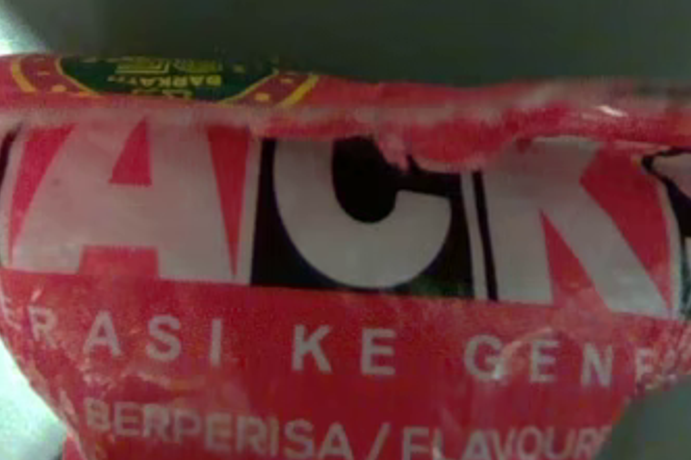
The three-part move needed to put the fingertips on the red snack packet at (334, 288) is 0.00m right, 0.04m up and 0.02m back.
